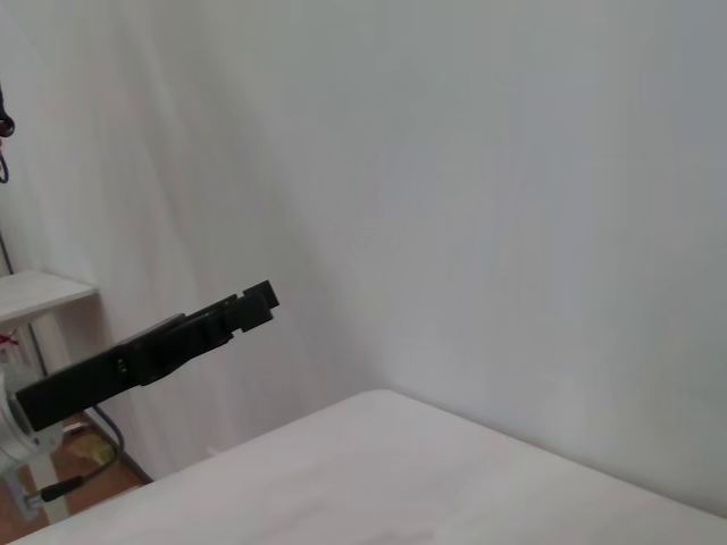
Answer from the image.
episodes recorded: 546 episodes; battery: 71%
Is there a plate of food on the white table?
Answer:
No, there isn't.
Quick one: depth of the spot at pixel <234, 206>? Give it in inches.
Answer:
39.4 inches
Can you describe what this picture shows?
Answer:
A black gripper on a pale robot arm reaches in from the left over an empty white tabletop, with plain whitish surfaces behind it.
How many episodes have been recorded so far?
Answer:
So far, 546 episodes have been recorded.
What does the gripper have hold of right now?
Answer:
The gripper doesn't appear to be holding anything.
